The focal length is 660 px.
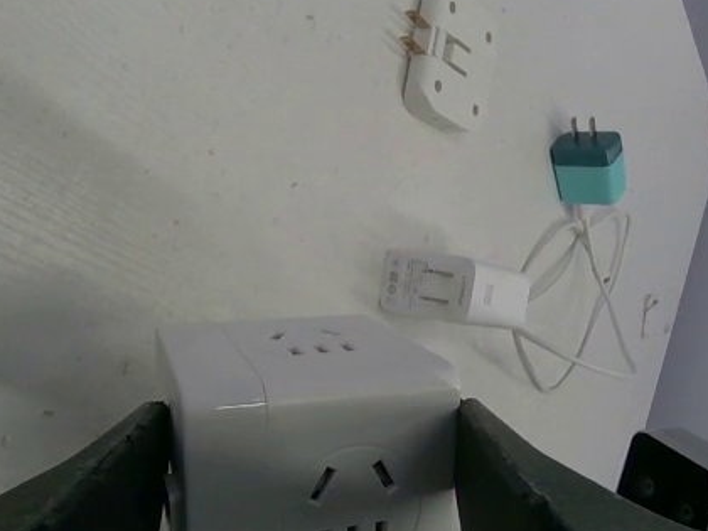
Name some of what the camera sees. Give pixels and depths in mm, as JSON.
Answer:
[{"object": "socket", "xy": [282, 383], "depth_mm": 127}, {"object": "flat white adapter", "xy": [445, 59], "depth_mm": 337}, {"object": "white charger", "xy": [450, 290], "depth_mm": 309}, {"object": "teal charger", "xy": [589, 169], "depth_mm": 444}]

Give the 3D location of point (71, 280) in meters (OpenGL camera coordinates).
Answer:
(-0.094, -0.005, -0.218)

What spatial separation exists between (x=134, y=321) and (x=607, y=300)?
423mm

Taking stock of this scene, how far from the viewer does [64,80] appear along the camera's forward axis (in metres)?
0.211

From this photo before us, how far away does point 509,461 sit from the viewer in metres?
0.102

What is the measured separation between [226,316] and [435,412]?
0.491 feet

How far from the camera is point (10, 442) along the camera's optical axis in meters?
0.207

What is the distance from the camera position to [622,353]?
607mm

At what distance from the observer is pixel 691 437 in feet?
0.838

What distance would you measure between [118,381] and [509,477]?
174 mm

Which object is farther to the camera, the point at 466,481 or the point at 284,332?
the point at 284,332

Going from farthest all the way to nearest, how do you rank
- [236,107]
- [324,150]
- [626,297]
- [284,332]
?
[626,297], [324,150], [236,107], [284,332]

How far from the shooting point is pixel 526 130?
430mm

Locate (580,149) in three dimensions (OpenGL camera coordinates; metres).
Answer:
(0.152, 0.078, -0.446)

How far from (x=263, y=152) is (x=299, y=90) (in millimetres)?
33

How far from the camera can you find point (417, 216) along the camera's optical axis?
1.158ft

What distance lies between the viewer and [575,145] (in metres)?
0.449

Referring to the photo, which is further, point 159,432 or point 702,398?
point 702,398
